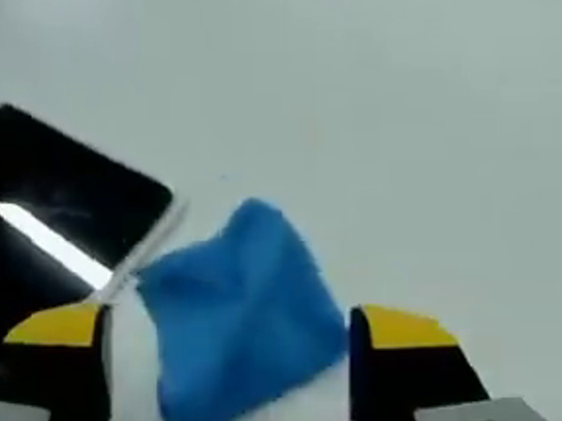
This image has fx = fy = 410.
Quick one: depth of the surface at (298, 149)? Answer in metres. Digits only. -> 0.272
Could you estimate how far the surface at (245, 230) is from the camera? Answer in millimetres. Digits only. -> 222
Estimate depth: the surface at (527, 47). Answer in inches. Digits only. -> 13.1
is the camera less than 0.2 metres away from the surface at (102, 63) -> no
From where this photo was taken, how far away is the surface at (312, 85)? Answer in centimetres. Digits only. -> 31.2
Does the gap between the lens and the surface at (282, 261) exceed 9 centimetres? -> yes
